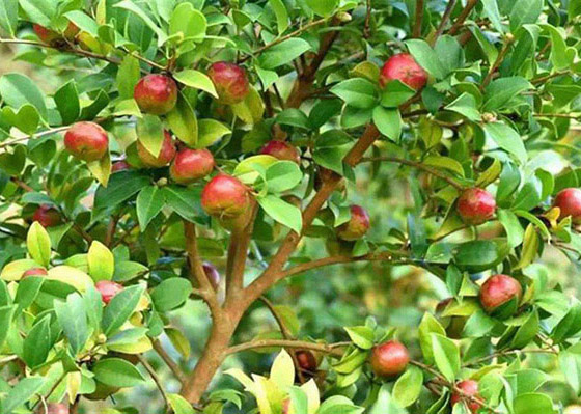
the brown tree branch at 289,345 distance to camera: 49 inches
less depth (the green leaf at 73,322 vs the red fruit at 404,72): The green leaf
